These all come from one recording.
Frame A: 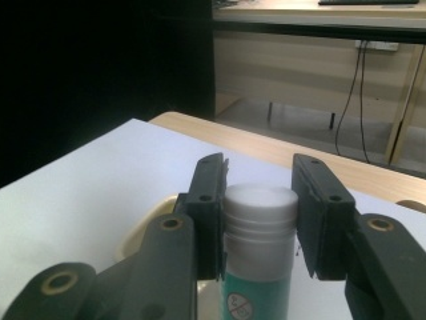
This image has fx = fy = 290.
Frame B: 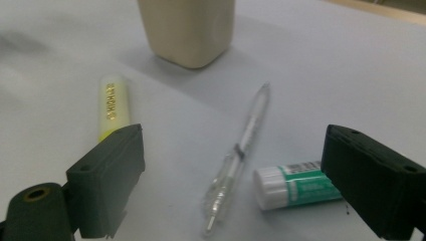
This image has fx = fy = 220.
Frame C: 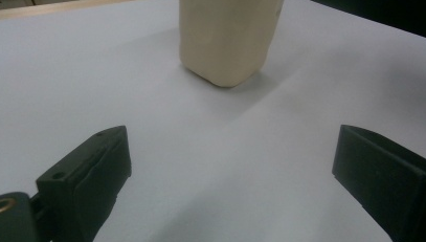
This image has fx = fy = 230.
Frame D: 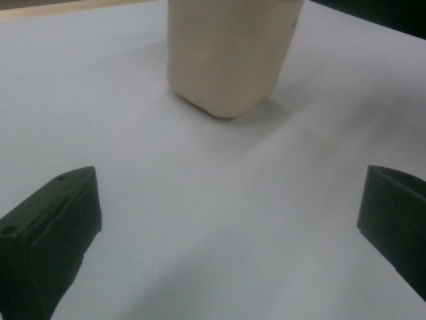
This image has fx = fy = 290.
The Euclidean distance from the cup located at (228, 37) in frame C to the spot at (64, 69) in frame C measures 17.6cm.
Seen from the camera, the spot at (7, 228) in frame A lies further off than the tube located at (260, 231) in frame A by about 32.0cm.
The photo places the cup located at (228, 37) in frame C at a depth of 19.7cm.
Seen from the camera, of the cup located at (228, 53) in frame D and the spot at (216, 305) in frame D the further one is the cup located at (228, 53) in frame D.
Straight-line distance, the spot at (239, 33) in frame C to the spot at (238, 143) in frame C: 9.4cm.
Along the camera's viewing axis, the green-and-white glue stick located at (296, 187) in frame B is 12.8cm out.
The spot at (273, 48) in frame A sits 148.1cm from the camera.
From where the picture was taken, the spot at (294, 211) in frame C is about 15.6cm away.
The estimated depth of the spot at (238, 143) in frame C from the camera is 19.4cm.
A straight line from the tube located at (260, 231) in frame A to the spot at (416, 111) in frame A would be 150.8cm long.
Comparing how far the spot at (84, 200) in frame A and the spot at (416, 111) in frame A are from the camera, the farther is the spot at (416, 111) in frame A.
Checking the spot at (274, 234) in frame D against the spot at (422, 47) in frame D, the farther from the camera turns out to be the spot at (422, 47) in frame D.
